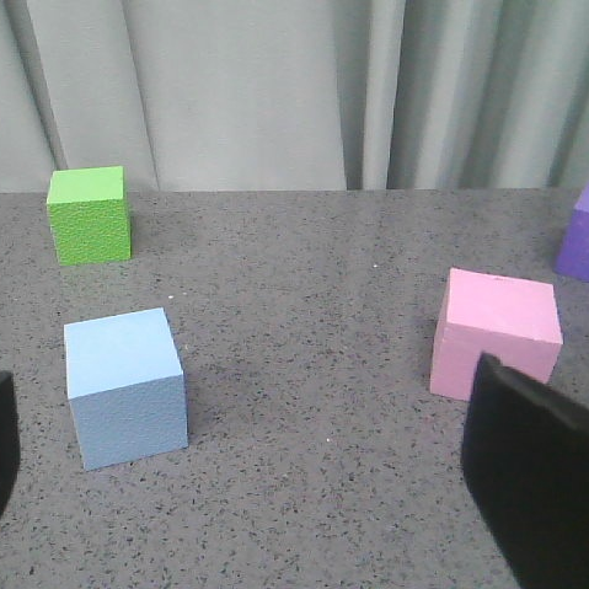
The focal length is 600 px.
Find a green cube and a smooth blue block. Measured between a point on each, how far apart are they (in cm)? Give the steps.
Green cube: pixel (85, 202), depth: about 48.6 cm
Smooth blue block: pixel (127, 387), depth: about 31.8 cm
Difference across the image: about 13.3 cm
Depth difference = 48.6 - 31.8 = 16.8 cm
Total distance = sqrt(difference across the image^2 + depth difference^2) = sqrt(13.3^2 + 16.8^2) = 21.4 cm
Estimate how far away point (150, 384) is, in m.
0.32
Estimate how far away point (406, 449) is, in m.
0.35
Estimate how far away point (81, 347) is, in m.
0.34
